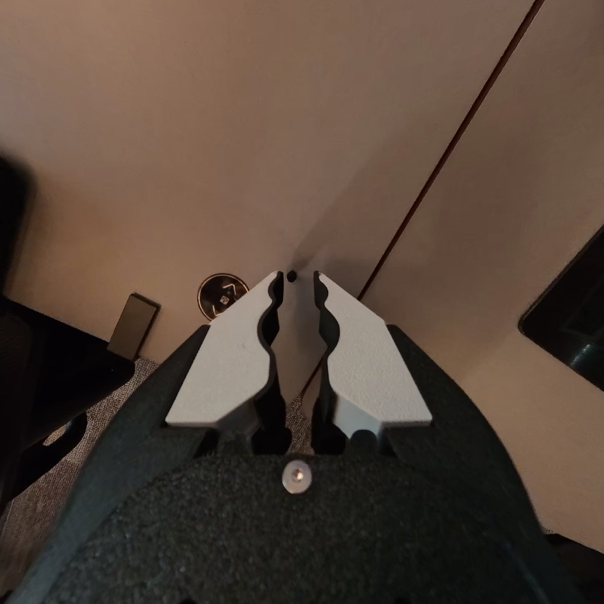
Q1. Which of the surface at (427, 193) and the surface at (517, 341) is at the greater distance from the camera?
a. the surface at (517, 341)
b. the surface at (427, 193)
A1. a.

Q2. From the surface at (61, 483), how far is the surface at (187, 229)?
a. 30.9 inches
b. 61.5 inches
c. 122.3 inches
d. 243.3 inches
A2. b.

Q3. Is the gap between the camera and the surface at (187, 229) smaller than 3 inches?
a. Yes
b. No
A3. b.

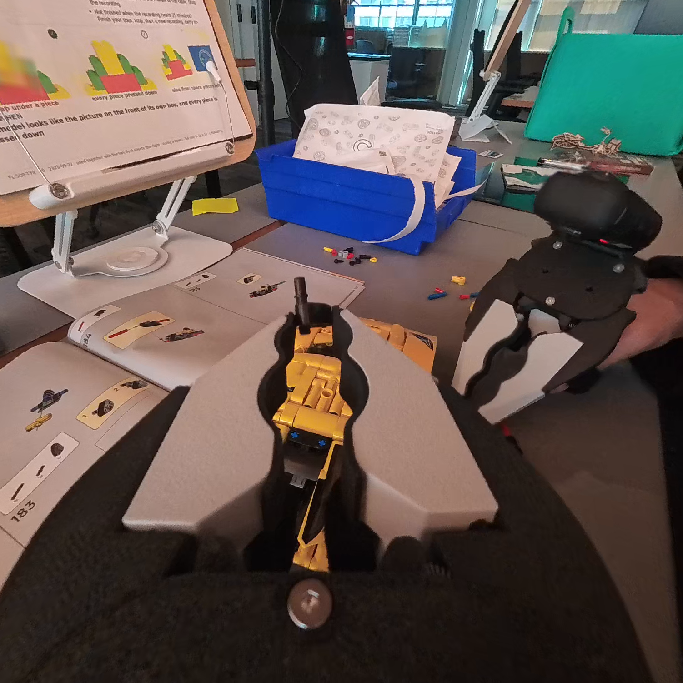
Q4. Which of the surface at (641, 246) and the surface at (467, 218) is at the greater distance from the camera?
a. the surface at (641, 246)
b. the surface at (467, 218)
A4. b.

Q5. From the surface at (641, 246), how far is the surface at (467, 218)?
a. 17.0 inches
b. 60.6 inches
c. 32.1 inches
d. 9.0 inches
A5. a.

Q6. Is the gap between the camera and the surface at (244, 443) smaller than 4.3 inches?
a. No
b. Yes
A6. b.

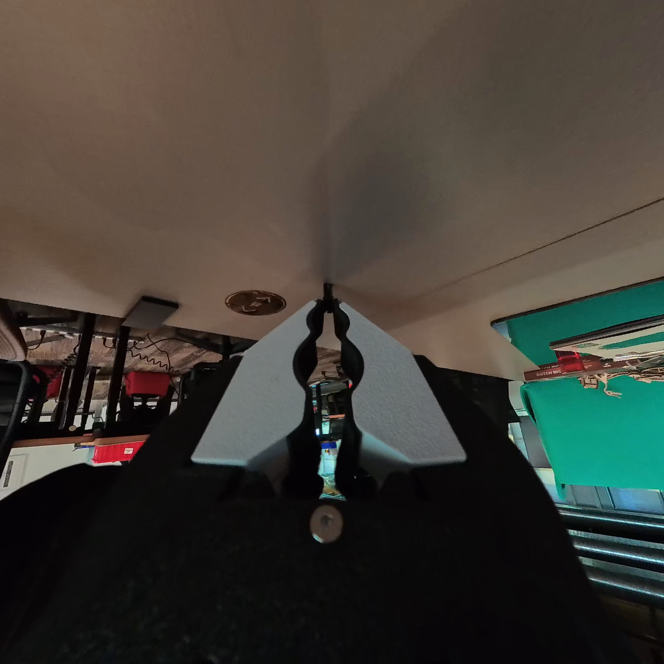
Q7. Which of the surface at (600, 156) and the surface at (285, 273) is at the greater distance from the camera?
a. the surface at (600, 156)
b. the surface at (285, 273)
A7. b.

Q8. From the surface at (454, 460), how far is the surface at (489, 301)?
a. 10.9 inches
b. 3.9 inches
c. 6.5 inches
A8. c.

Q9. Is the gap between the camera and the surface at (454, 460) smaller than 1.5 inches?
a. No
b. Yes
A9. a.

